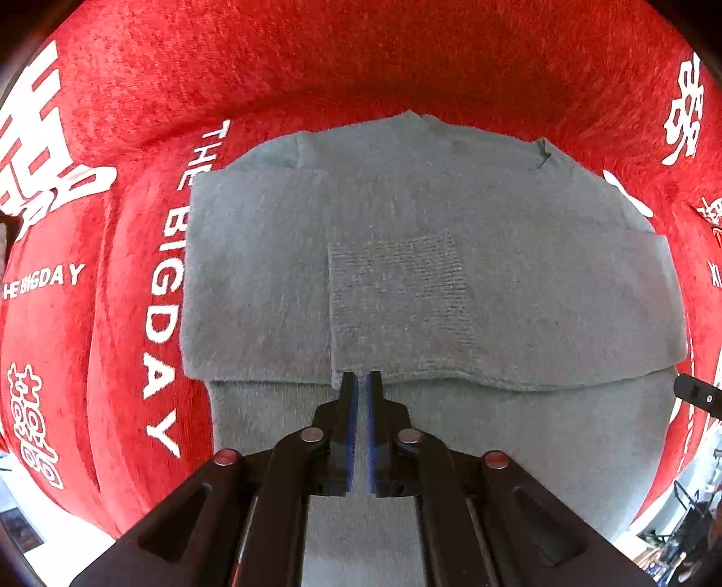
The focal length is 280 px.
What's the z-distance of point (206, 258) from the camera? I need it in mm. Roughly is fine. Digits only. 166
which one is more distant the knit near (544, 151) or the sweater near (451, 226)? knit
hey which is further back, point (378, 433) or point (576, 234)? point (576, 234)
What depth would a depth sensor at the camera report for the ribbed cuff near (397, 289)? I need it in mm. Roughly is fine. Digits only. 159
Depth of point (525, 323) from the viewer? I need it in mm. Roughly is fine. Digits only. 155
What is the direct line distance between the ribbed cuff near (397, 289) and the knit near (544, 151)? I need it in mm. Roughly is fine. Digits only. 230
